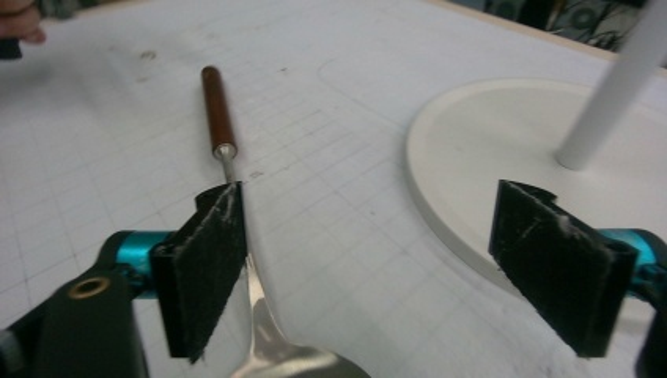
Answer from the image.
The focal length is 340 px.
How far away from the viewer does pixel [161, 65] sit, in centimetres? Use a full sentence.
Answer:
Relative to the camera, pixel [161, 65] sits at a depth of 34.9cm.
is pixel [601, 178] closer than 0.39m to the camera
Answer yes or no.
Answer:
Yes
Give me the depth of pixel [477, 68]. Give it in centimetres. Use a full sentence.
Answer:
The estimated depth of pixel [477, 68] from the camera is 32.3cm.
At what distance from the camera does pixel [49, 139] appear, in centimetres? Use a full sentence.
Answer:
Along the camera's viewing axis, pixel [49, 139] is 26.8cm out.
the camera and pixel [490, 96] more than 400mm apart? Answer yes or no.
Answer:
No
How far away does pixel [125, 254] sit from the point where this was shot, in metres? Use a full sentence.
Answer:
From the lens, pixel [125, 254] is about 0.074m away.
